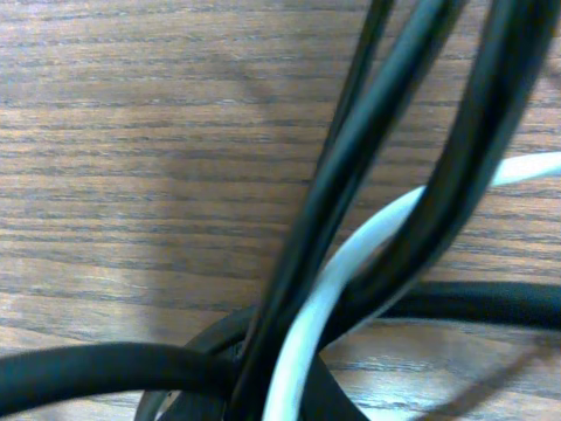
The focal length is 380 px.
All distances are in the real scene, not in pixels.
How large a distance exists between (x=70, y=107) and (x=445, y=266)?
0.380 ft

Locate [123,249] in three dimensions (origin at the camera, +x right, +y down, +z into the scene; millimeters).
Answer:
(-46, 11, 108)

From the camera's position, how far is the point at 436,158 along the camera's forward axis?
0.336 ft

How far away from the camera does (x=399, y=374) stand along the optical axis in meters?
0.103

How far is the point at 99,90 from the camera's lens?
0.109 meters

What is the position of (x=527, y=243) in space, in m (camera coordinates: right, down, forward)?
(0.064, 0.009, 0.101)

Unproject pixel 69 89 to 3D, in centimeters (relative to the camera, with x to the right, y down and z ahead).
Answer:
(-6.3, -3.6, 11.0)

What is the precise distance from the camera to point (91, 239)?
0.109m

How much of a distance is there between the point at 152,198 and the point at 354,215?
0.057 metres

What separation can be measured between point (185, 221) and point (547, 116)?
10.1cm

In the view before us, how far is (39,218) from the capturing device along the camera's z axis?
0.110 metres

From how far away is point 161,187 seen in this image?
0.108 m

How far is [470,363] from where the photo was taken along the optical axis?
0.102 metres

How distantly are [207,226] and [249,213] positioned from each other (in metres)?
0.013

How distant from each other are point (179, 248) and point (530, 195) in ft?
0.312

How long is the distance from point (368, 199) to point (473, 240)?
0.097 ft

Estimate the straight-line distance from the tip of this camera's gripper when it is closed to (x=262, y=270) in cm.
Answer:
2.0

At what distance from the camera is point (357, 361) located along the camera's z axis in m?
0.103

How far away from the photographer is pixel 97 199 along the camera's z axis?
0.357ft

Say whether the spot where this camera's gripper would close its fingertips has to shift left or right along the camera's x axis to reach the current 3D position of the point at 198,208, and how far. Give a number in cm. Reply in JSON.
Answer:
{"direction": "left", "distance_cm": 1.8}

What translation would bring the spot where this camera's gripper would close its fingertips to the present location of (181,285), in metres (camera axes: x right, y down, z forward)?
(-0.023, -0.012, 0.012)
